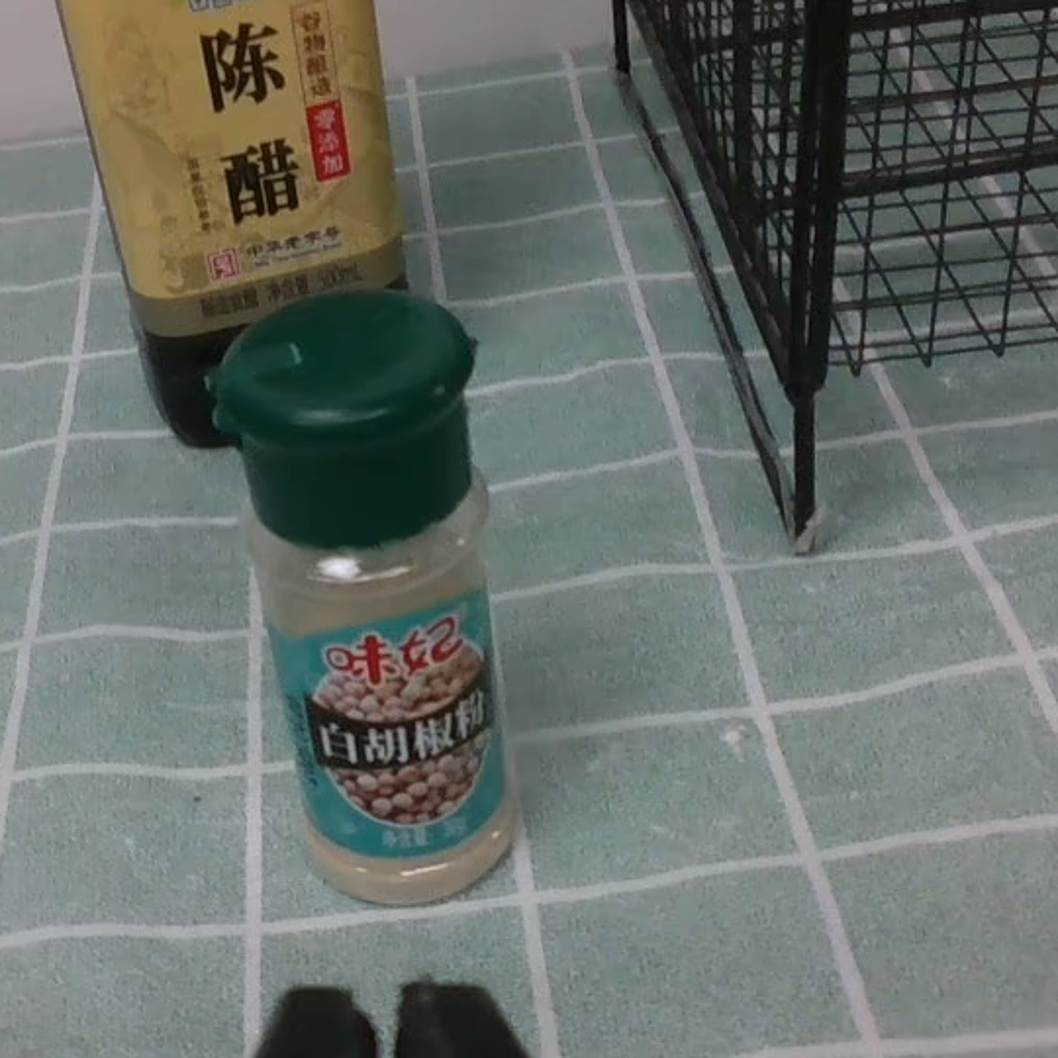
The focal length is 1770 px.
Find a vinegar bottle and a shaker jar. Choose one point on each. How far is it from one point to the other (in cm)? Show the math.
Vinegar bottle: at (240, 147), depth ≈ 37.2 cm
Shaker jar: at (383, 618), depth ≈ 26.9 cm
Difference across the image ≈ 10.6 cm
Depth difference = 37.2 − 26.9 = 10.3 cm
Distance = √(difference across the image² + depth difference²) = √(10.6² + 10.3²) = 14.8 cm
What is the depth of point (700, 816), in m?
0.313
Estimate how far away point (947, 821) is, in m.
0.306
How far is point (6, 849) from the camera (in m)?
0.329
